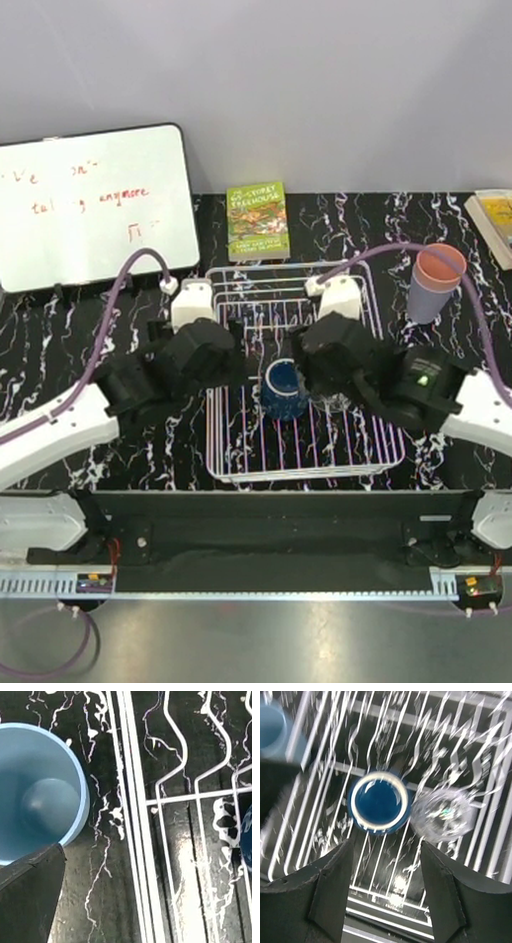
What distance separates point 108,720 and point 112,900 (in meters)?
0.149

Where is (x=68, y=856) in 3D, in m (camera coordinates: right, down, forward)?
(-0.045, 0.032, 0.321)

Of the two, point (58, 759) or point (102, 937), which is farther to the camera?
point (102, 937)

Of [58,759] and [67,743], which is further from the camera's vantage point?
[67,743]

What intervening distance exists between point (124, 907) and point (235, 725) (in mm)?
181

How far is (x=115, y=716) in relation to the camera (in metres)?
0.327

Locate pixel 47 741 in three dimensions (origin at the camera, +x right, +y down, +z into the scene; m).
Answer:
(-0.045, -0.045, 0.232)

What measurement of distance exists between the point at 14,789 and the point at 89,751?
67 millimetres

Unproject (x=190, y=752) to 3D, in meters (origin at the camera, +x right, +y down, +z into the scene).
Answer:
(0.055, -0.055, 0.325)

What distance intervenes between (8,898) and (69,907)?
220 millimetres

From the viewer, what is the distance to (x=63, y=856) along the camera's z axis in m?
0.157

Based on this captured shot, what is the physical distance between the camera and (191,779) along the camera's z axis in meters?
0.323

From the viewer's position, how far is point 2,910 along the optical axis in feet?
0.335

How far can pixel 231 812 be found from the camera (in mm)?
321

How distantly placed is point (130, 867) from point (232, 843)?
89mm

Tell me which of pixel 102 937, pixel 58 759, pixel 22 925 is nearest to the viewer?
pixel 22 925

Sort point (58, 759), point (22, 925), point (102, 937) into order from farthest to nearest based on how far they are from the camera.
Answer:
point (102, 937) → point (58, 759) → point (22, 925)

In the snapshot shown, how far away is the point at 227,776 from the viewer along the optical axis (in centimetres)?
32.3

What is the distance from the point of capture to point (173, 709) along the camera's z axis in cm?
32.7

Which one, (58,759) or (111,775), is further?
(111,775)

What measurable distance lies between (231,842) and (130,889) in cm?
9.3

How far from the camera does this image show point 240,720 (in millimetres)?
326

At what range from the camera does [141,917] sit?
31.7 cm
